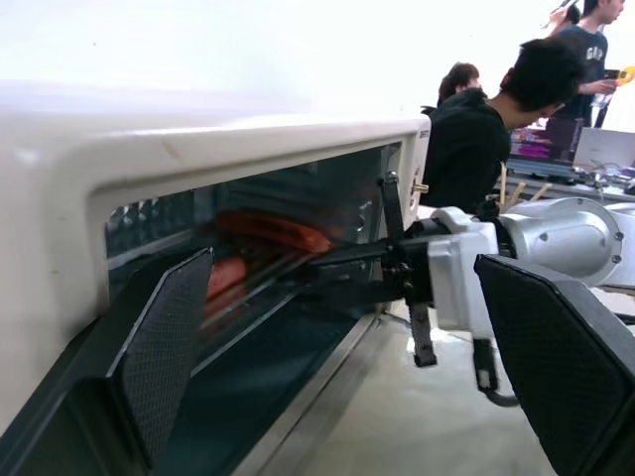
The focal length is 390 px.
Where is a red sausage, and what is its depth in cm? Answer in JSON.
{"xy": [268, 227], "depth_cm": 36.7}
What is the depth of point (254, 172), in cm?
13.4
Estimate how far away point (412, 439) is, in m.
0.257
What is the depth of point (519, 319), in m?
0.082
